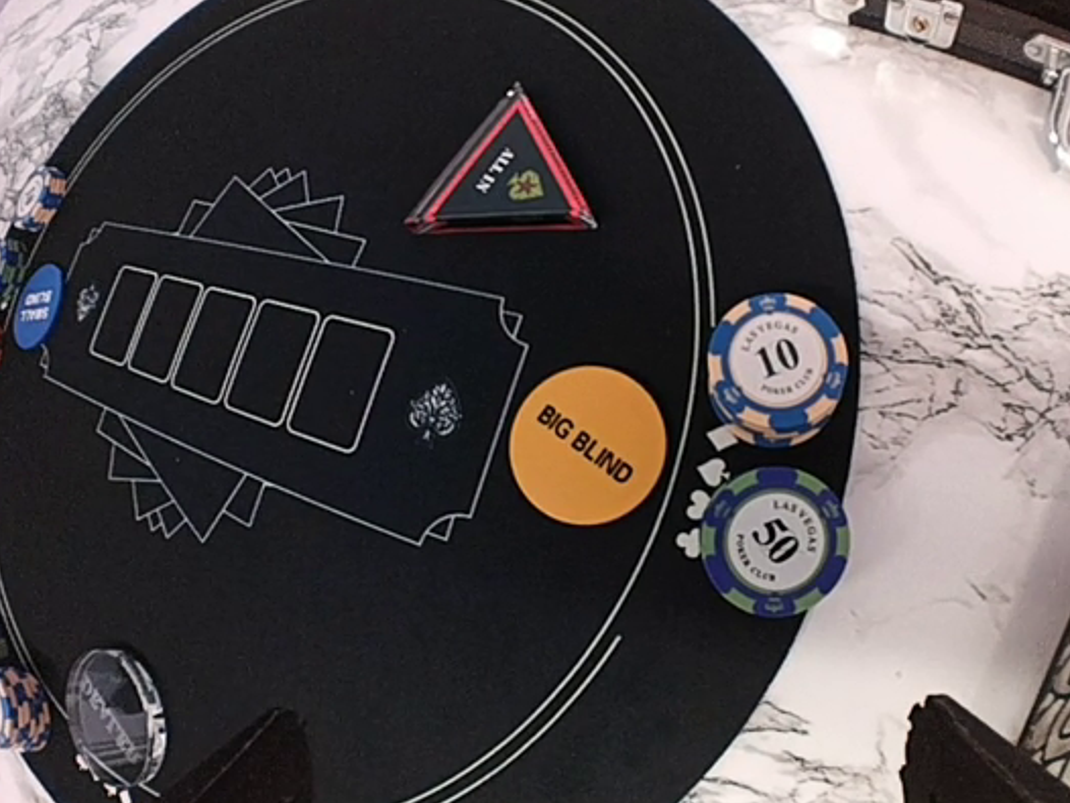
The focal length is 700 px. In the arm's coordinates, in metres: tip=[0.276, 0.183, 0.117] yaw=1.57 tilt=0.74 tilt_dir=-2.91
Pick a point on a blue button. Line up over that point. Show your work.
Blue button: at (37, 307)
Spot straight below the gripper: (681, 670)
Error right in the image ≈ -0.334 m
Error up in the image ≈ 0.154 m
Image right, in the arm's axes = (cos(yaw), sin(yaw)) = (cos(1.57), sin(1.57)) = (0.001, 1.000)
Image up, in the arm's axes = (-sin(yaw), cos(yaw)) = (-1.000, 0.001)
Move = error right × image right + error up × image up = -0.334 × (0.001, 1.000) + 0.154 × (-1.000, 0.001) = (-0.154, -0.334) m
Target = tip + move = (0.276, 0.183) + (-0.154, -0.334) = (0.122, -0.151) m
Distance to move = √((-0.154)² + (-0.334)²) = 0.368 m
Lined up already (within 0.02 m)? 0.368 ≥ 0.02, so no
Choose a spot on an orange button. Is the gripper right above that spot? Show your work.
Orange button: at (586, 442)
Spot straight below the gripper: (681, 670)
Error right in the image ≈ -0.027 m
Error up in the image ≈ 0.070 m
Image right, in the arm's axes = (cos(yaw), sin(yaw)) = (cos(1.57), sin(1.57)) = (0.001, 1.000)
Image up, in the arm's axes = (-sin(yaw), cos(yaw)) = (-1.000, 0.001)
Move = error right × image right + error up × image up = -0.027 × (0.001, 1.000) + 0.070 × (-1.000, 0.001) = (-0.070, -0.027) m
Target = tip + move = (0.276, 0.183) + (-0.070, -0.027) = (0.206, 0.156) m
Distance to move = √((-0.070)² + (-0.027)²) = 0.075 m
Lined up (within 0.02 m)? 0.075 ≥ 0.02, so no
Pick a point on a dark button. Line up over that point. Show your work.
Dark button: at (112, 708)
Spot straight below the gripper: (681, 670)
Error right in the image ≈ -0.230 m
Error up in the image ≈ -0.037 m
Image right, in the arm's axes = (cos(yaw), sin(yaw)) = (cos(1.57), sin(1.57)) = (0.001, 1.000)
Image up, in the arm's axes = (-sin(yaw), cos(yaw)) = (-1.000, 0.001)
Move = error right × image right + error up × image up = -0.230 × (0.001, 1.000) + (-0.037) × (-1.000, 0.001) = (0.037, -0.230) m
Target = tip + move = (0.276, 0.183) + (0.037, -0.230) = (0.313, -0.047) m
Distance to move = √(0.037² + (-0.230)²) = 0.233 m
Lined up already (within 0.02 m)? 0.233 ≥ 0.02, so no
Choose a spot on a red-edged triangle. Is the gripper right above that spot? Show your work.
Red-edged triangle: at (501, 171)
Spot straight below the gripper: (681, 670)
Error right in the image ≈ -0.057 m
Error up in the image ≈ 0.168 m
Image right, in the arm's axes = (cos(yaw), sin(yaw)) = (cos(1.57), sin(1.57)) = (0.001, 1.000)
Image up, in the arm's axes = (-sin(yaw), cos(yaw)) = (-1.000, 0.001)
Move = error right × image right + error up × image up = -0.057 × (0.001, 1.000) + 0.168 × (-1.000, 0.001) = (-0.168, -0.057) m
Target = tip + move = (0.276, 0.183) + (-0.168, -0.057) = (0.108, 0.126) m
Distance to move = √((-0.168)² + (-0.057)²) = 0.177 m
Lined up (within 0.02 m)? 0.177 ≥ 0.02, so no
